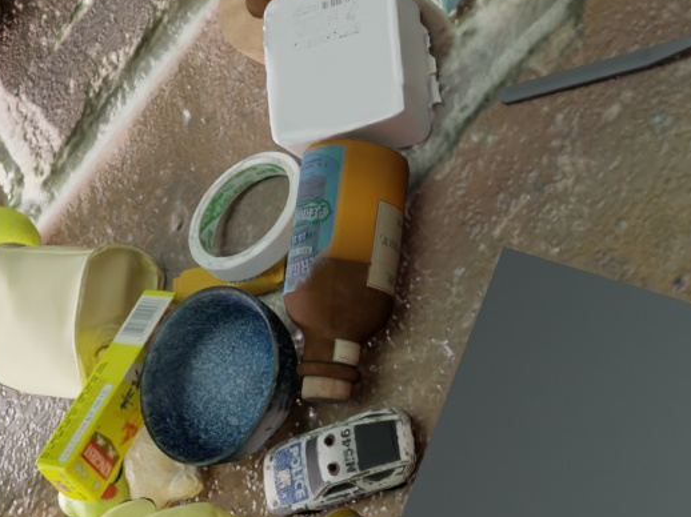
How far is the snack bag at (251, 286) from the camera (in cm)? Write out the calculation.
Edge pixels: (172, 287), (284, 275)
Actual size ≈ 7.7 cm
Size in pixels = √((284 - 172)² + (287 - 275)²) = 113 px
Focal length ≈ 1220 px
Distance = focal length × actual size / size in pixels = 1220 × 7.7 / 113 = 83.1 cm
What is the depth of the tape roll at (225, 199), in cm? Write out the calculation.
Edge pixels: (243, 158), (243, 281)
Actual size ≈ 8.3 cm
Size in pixels = 281 - 158 = 123 px
Distance = focal length × actual size / size in pixels = 1220 × 8.3 / 123 = 82.3 cm
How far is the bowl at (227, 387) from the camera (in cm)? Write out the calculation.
Edge pixels: (219, 286), (219, 463)
Actual size ≈ 11.4 cm
Size in pixels = 463 - 286 = 177 px
Distance = focal length × actual size / size in pixels = 1220 × 11.4 / 177 = 78.6 cm
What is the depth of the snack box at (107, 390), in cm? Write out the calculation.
Edge pixels: (152, 290), (66, 498)
Actual size ≈ 15.0 cm
Size in pixels = √((152 - 66)² + (498 - 290)²) = 225 px
Distance = focal length × actual size / size in pixels = 1220 × 15.0 / 225 = 81.3 cm
